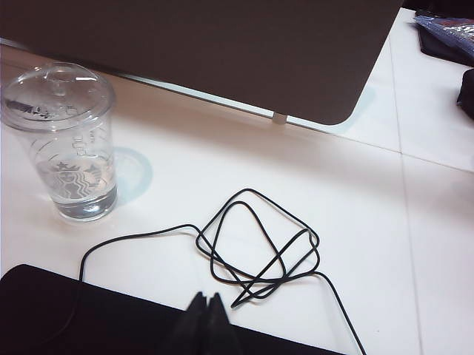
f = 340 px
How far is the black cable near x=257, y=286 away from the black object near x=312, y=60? 291 millimeters
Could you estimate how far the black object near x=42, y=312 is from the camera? 301 millimeters
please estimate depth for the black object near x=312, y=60 440 millimeters
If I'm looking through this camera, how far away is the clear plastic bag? 851 millimeters
